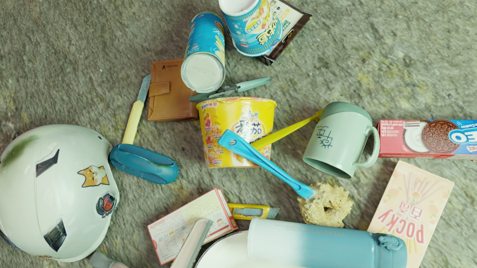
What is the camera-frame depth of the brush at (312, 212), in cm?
51.4
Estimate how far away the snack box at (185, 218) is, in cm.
60.4
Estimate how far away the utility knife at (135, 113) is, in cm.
70.7
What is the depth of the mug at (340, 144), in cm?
54.5
